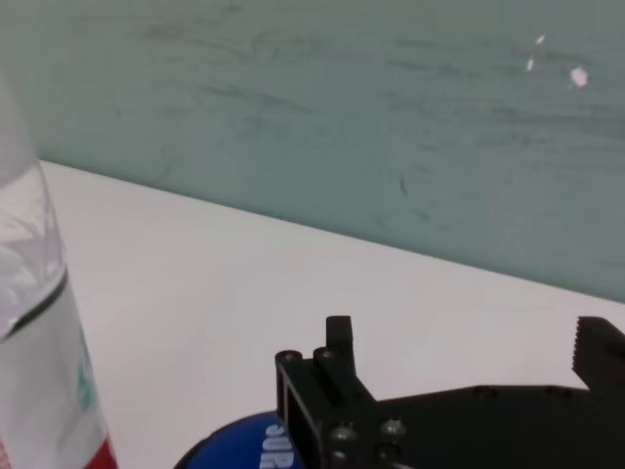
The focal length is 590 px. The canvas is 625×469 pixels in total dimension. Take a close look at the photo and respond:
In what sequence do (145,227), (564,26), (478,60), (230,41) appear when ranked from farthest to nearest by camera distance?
(145,227)
(230,41)
(478,60)
(564,26)

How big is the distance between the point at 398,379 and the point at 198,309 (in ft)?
0.450

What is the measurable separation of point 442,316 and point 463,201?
0.083m

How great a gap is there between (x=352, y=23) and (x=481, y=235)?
15.9 cm

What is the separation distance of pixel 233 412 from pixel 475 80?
22.7 cm

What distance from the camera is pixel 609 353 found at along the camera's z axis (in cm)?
15.2

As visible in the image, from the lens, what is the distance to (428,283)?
37.1 centimetres

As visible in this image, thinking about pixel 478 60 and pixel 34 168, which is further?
pixel 478 60

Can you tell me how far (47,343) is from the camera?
112mm

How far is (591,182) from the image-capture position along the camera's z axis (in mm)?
326

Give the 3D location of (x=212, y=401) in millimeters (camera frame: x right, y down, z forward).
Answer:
(-52, 75, 281)

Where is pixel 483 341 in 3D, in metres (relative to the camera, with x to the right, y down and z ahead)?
(0.085, 0.052, 0.312)

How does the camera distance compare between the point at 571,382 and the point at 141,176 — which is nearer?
the point at 571,382

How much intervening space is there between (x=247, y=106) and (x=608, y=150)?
0.869ft

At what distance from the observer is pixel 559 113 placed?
1.059 ft

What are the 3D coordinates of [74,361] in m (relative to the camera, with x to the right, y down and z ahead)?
(-0.050, 0.024, 0.122)

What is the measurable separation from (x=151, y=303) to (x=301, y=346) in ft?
0.363

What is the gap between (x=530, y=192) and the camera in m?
0.349

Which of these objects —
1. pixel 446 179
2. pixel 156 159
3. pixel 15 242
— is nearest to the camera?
pixel 15 242

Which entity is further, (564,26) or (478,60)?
(478,60)

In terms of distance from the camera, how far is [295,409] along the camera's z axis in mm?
137

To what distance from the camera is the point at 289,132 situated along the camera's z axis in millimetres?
449

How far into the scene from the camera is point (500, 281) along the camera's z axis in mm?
367
